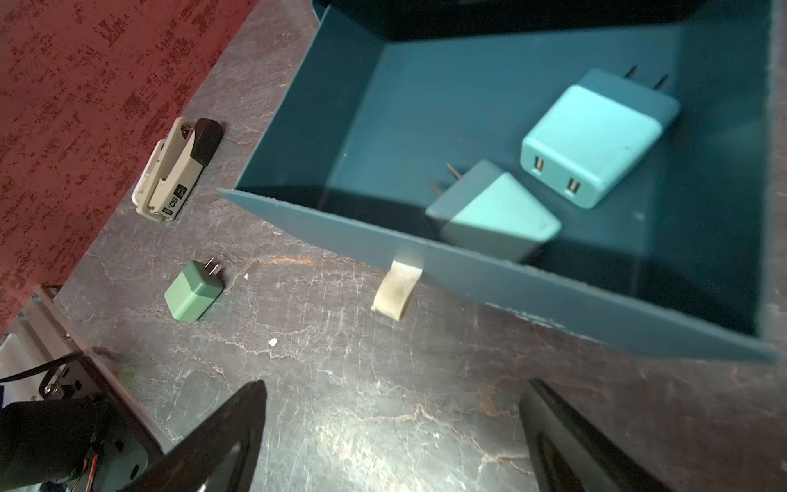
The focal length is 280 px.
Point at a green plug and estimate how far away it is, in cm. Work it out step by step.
Position in the image: (195, 289)
Opposite edges: (178, 275), (212, 303)
Size in the image = √((212 − 178)² + (303 − 275)²) = 44 px
Actual size ≈ 4.4 cm
Distance from the camera = focal length × actual size ÷ size in the image = 280 × 4.4 ÷ 44 = 28.0 cm
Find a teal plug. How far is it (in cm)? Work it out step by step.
Position in the image: (487, 216)
Opposite edges: (446, 190), (545, 241)
Size in the image = √((545 − 446)² + (241 − 190)²) = 111 px
Actual size ≈ 4.8 cm
Distance from the camera = focal length × actual size ÷ size in the image = 280 × 4.8 ÷ 111 = 12.1 cm
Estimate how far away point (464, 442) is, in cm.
18.0
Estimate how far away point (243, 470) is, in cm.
8.4
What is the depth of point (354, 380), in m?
0.22
